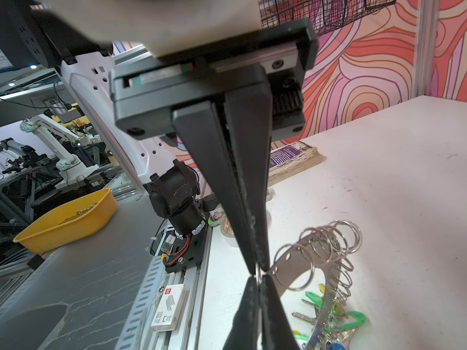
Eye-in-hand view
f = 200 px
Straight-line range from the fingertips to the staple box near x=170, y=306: 26.9cm.
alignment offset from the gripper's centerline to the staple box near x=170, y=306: 13.2cm left; 20.4cm down.
